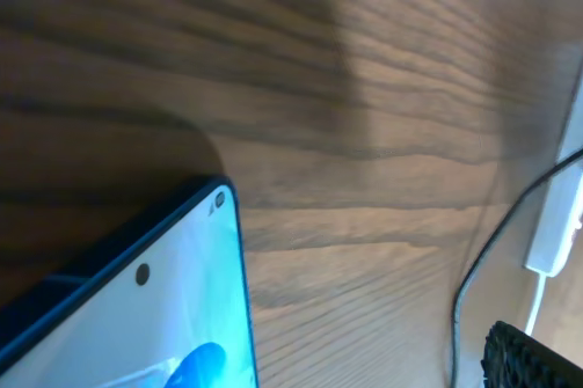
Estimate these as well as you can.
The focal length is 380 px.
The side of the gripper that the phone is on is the left.
